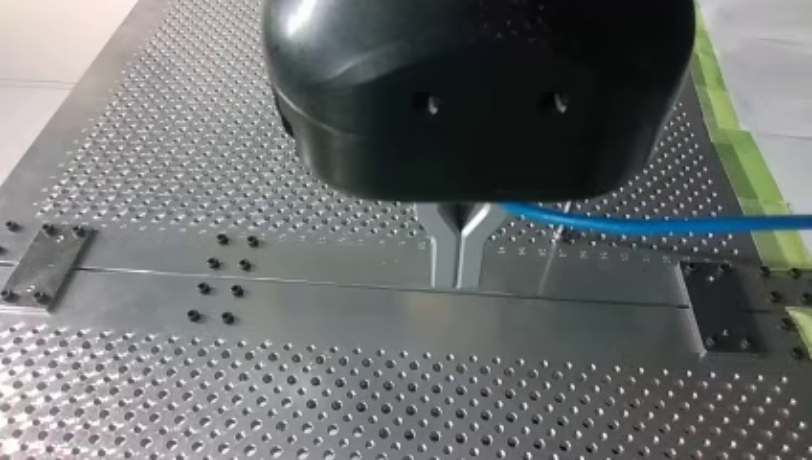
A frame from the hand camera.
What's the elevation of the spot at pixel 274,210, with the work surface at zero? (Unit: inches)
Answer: It's 0.0in up.
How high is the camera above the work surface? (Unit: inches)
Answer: It's 17.3in up.
